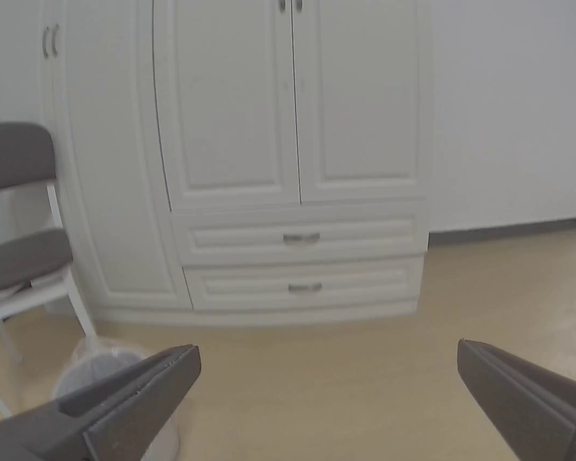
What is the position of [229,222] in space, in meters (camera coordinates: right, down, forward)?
(-0.173, -0.023, 0.834)

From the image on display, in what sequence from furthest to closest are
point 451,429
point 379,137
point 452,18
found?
point 452,18
point 379,137
point 451,429

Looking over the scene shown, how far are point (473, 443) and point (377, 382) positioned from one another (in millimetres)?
297

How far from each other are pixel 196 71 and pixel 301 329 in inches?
34.50

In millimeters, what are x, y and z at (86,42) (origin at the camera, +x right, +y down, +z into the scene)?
(-645, -554, 659)

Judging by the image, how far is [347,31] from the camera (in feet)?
2.065

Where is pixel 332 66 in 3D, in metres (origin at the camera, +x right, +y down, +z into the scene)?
(0.112, -0.436, 0.669)

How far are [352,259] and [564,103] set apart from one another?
158.2 centimetres

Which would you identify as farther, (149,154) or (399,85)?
(149,154)

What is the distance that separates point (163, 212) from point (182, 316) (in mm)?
401

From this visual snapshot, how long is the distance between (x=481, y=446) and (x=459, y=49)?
4.962ft

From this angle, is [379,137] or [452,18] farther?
[452,18]

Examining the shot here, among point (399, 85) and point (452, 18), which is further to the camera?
point (452, 18)

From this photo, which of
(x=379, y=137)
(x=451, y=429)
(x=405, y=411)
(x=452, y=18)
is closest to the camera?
(x=451, y=429)

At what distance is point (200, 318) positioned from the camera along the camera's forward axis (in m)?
1.001

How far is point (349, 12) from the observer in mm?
609

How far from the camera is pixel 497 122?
3.686 feet

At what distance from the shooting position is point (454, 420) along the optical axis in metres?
0.542

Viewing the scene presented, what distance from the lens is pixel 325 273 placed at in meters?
0.891

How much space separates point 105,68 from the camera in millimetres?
689

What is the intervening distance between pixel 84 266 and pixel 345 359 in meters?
0.975

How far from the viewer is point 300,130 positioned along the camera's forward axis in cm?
73.8

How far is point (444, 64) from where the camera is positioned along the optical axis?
1052 millimetres
